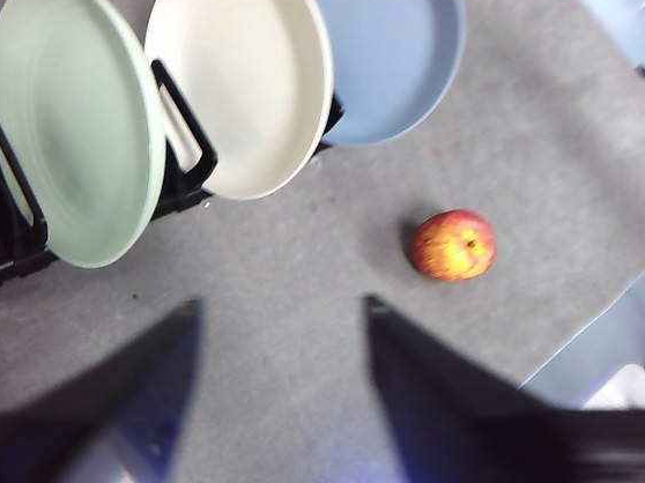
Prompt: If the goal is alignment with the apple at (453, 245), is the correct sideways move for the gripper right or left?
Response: right

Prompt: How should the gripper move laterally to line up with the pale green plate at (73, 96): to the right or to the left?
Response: left

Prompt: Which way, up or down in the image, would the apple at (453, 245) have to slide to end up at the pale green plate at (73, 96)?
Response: up

